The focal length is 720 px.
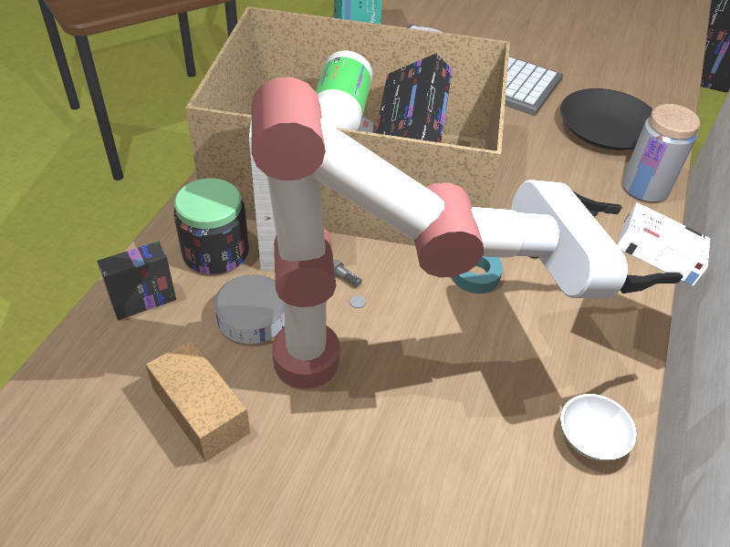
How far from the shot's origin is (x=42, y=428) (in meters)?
0.752

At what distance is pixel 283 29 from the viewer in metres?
1.046

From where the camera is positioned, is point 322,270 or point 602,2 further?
point 602,2

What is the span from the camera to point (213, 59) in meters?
2.406

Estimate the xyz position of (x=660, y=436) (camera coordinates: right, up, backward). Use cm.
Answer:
(52.9, -29.2, -128.2)

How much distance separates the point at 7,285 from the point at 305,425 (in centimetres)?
122.4

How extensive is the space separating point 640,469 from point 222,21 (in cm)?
228.9

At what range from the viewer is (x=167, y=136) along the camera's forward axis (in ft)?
6.937

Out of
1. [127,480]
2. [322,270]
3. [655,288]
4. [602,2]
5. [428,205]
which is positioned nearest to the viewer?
[428,205]

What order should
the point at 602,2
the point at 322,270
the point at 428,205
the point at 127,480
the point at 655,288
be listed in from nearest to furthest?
the point at 428,205 < the point at 322,270 < the point at 127,480 < the point at 655,288 < the point at 602,2

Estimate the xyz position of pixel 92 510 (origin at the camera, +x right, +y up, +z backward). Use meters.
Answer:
(-0.265, -0.231, -0.695)

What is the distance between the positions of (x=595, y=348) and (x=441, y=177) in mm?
277

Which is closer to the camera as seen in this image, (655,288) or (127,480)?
(127,480)

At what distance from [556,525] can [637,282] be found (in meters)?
0.254

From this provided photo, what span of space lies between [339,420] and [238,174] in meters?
0.351

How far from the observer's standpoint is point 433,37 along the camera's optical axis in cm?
101.4

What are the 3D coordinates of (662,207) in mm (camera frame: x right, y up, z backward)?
(431, 96, -1038)

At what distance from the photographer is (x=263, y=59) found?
42.89 inches

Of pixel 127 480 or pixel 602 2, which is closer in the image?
pixel 127 480

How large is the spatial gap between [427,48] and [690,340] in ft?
2.342

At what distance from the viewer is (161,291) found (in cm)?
85.4

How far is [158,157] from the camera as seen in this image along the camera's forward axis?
6.716 ft

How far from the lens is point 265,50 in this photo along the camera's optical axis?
1.077 metres
